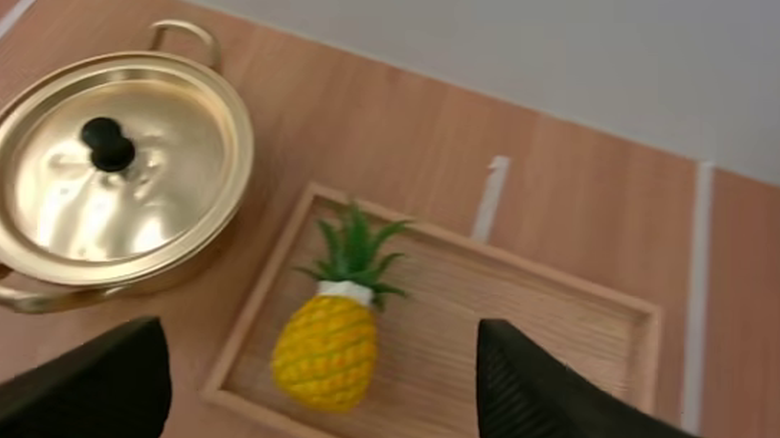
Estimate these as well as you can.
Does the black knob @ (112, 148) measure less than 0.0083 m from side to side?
no

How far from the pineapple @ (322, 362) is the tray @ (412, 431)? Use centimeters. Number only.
8.5

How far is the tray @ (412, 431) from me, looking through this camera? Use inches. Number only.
13.4

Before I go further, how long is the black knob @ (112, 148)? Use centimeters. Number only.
3.4

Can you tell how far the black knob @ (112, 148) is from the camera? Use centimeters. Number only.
32.6

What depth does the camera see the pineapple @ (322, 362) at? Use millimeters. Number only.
302

